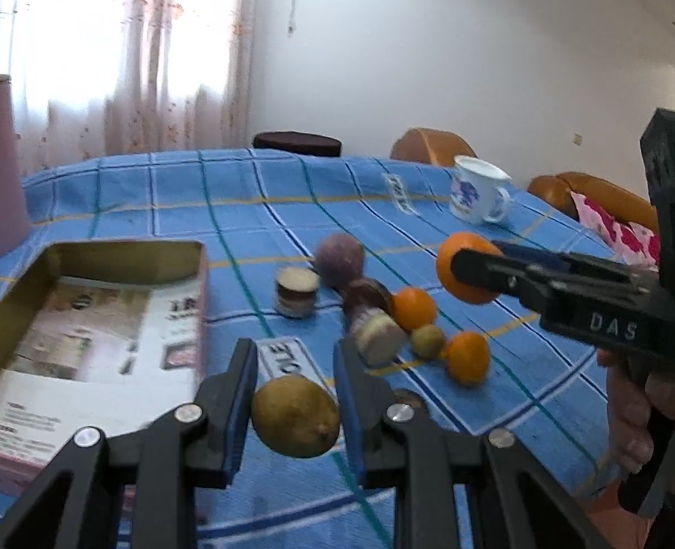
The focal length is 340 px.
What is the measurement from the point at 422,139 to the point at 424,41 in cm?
125.7

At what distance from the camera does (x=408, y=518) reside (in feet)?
0.167

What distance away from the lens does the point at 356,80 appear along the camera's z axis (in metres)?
2.289

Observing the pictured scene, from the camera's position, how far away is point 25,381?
140 millimetres

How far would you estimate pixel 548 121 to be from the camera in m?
2.263

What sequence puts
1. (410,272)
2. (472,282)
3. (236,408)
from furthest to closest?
1. (410,272)
2. (472,282)
3. (236,408)

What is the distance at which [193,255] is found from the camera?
253mm

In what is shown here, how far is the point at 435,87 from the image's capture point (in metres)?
2.259

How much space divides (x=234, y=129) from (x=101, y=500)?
254.1 centimetres

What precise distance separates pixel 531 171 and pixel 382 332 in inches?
115.51

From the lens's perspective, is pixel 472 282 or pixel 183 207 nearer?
pixel 472 282

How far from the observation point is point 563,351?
0.886 feet

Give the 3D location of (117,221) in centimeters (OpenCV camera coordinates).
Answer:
(-27.1, -6.6, 35.4)

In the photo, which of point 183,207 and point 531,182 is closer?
point 183,207

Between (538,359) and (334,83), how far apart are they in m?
2.569

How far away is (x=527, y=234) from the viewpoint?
517 mm

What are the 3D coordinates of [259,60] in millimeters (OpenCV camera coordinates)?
(-565, -1674, 2216)

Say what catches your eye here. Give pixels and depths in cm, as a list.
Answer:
- small greenish fruit (428, 340): 23.8 cm
- open pink tin (83, 328): 19.8 cm
- small yellow-brown fruit (295, 417): 9.0 cm
